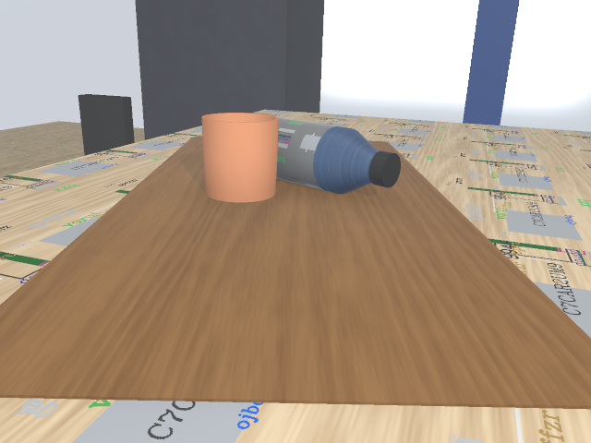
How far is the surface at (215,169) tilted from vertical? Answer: 2°
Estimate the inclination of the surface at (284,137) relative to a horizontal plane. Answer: 55°
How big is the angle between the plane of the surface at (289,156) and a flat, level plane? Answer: 86°
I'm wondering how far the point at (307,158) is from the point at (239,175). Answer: 0.07 m
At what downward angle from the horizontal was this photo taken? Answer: 19°
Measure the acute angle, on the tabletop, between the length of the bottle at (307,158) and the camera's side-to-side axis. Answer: 42°
